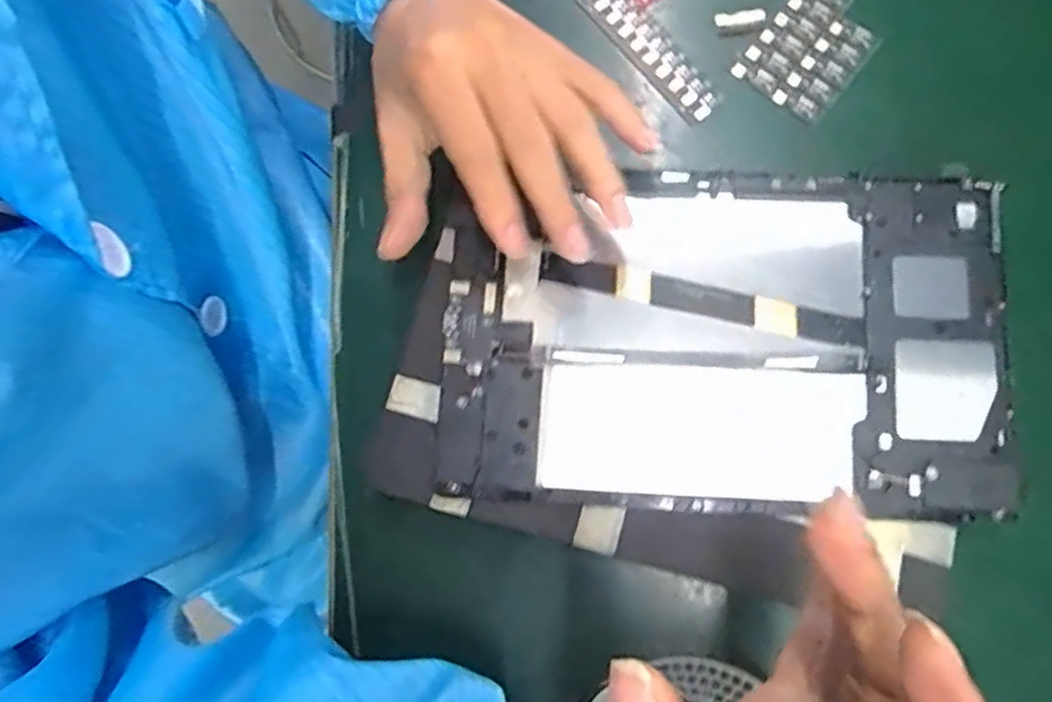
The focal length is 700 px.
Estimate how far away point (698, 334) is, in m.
0.289
